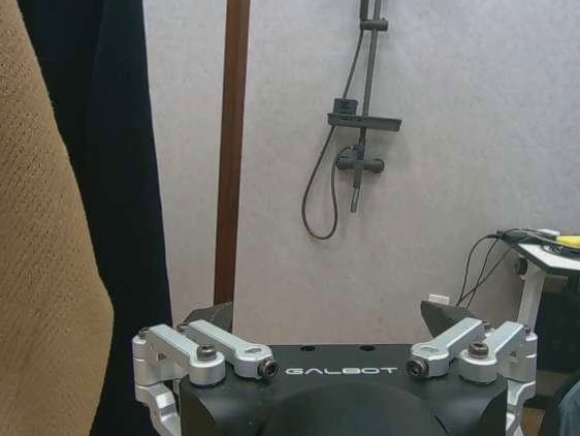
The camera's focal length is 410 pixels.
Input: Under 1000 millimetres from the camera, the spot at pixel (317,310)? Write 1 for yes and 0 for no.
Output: 0
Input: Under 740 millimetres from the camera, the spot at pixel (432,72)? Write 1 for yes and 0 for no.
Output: 0
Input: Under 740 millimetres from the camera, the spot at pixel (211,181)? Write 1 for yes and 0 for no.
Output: 0
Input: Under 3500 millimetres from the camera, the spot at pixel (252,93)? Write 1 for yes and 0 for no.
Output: 1
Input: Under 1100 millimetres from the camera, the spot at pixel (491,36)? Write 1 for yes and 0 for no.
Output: 0
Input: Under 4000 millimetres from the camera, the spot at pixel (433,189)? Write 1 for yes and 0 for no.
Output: 1
